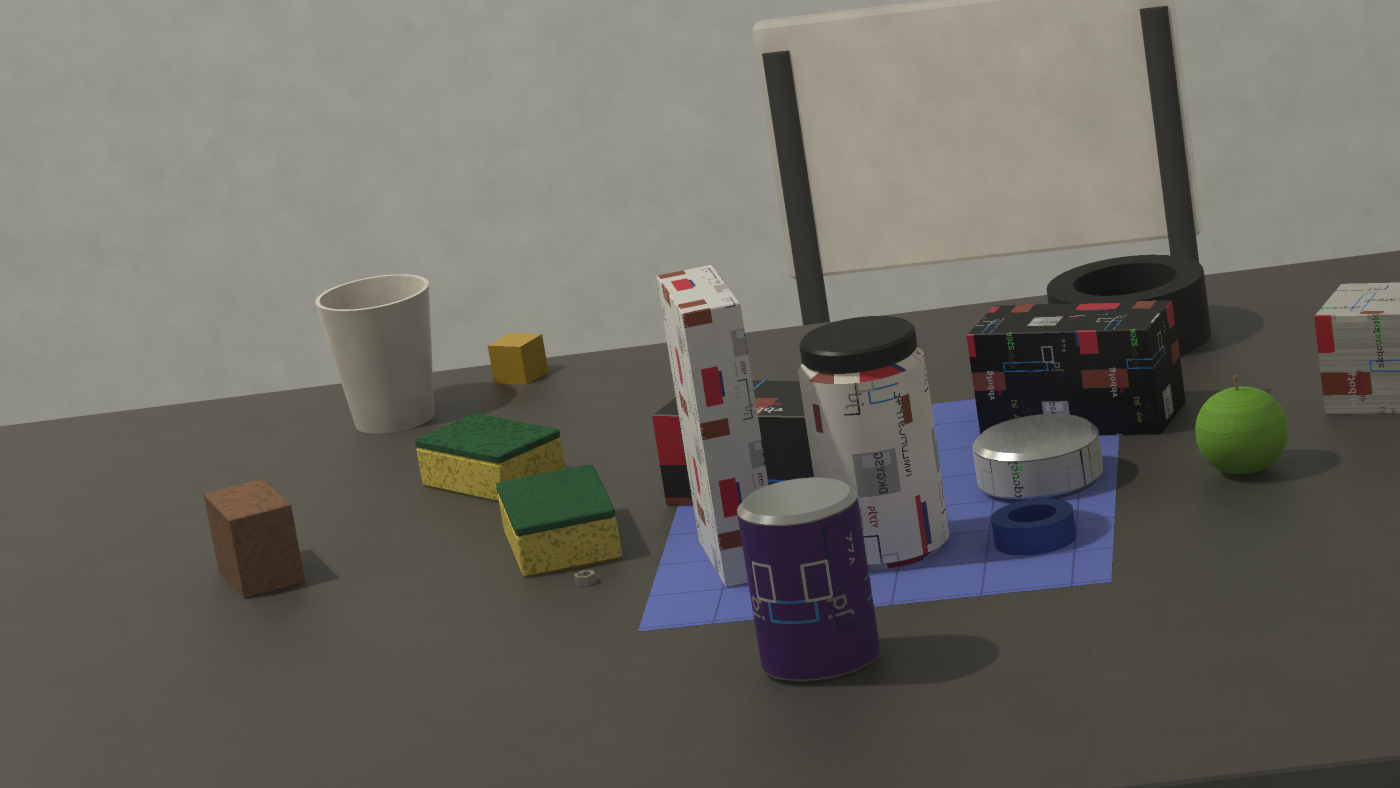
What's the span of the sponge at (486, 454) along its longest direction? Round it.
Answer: 11 centimeters
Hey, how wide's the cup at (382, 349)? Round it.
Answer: 7 centimeters
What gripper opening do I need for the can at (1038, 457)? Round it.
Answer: 8 centimeters
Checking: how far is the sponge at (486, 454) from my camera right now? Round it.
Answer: 319 centimeters
